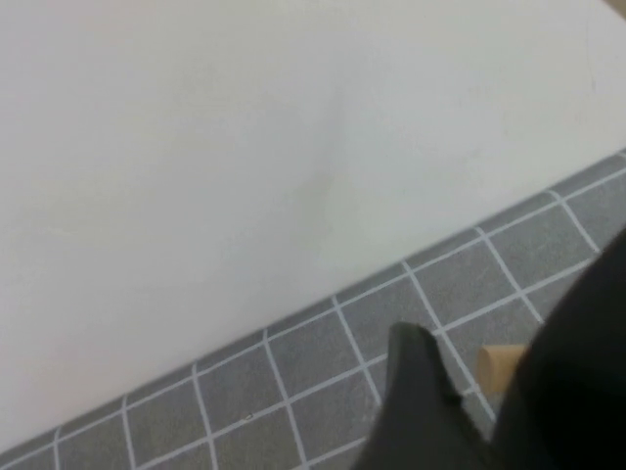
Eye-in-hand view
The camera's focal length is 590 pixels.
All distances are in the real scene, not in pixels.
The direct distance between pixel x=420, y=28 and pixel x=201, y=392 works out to 242mm.
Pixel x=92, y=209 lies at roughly 298mm from the camera.
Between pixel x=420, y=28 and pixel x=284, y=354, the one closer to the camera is pixel x=420, y=28.
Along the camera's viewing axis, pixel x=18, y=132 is 264mm out.
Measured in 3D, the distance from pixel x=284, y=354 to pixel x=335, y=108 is 154mm.
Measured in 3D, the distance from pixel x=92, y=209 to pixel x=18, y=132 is 51mm.
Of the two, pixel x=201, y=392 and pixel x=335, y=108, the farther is pixel x=201, y=392.
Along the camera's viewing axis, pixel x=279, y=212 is 330mm out.
